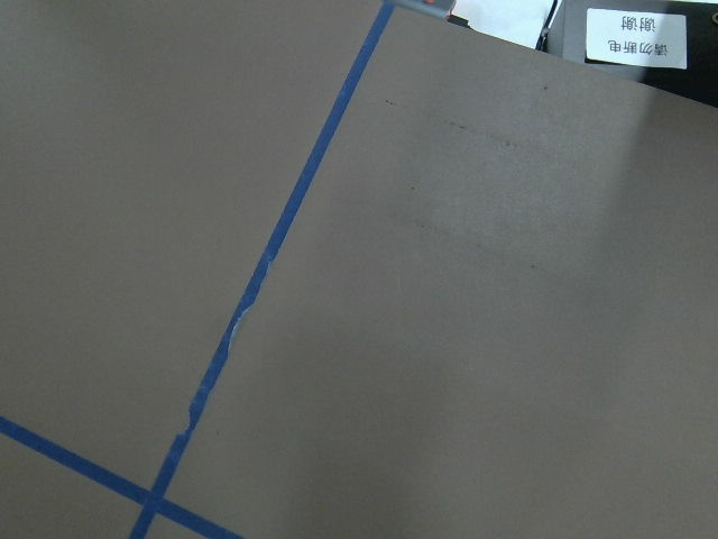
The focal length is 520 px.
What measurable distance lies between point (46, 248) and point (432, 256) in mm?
286

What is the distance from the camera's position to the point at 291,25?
0.41 metres

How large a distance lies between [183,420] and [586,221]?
0.31 m

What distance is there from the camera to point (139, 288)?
375 millimetres

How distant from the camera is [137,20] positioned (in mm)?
421

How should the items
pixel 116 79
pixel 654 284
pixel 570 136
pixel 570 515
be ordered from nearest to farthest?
pixel 570 515 → pixel 654 284 → pixel 570 136 → pixel 116 79

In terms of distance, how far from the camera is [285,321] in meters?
0.36

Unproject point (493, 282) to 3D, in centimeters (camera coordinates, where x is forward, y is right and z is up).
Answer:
(36.0, 9.2, -1.0)

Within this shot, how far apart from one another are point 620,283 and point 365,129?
211 mm

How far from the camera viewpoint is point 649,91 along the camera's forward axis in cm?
38.0

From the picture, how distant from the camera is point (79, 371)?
1.200 ft

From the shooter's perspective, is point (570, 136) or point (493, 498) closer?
point (493, 498)

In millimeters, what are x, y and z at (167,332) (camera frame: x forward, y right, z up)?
(367, -136, -46)

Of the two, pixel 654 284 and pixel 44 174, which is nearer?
pixel 654 284

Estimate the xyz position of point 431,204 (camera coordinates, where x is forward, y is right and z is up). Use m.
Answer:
(0.374, 0.051, 0.045)

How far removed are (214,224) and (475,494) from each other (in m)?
0.26

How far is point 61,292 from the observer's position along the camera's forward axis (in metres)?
0.38

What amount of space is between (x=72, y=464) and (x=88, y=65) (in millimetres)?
304

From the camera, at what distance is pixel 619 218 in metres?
0.36

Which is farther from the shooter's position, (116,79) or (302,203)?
(116,79)

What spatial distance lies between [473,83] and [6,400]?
0.41 m

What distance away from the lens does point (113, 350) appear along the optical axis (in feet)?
1.21

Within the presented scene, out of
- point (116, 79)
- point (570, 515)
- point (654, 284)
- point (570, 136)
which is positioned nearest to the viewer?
point (570, 515)
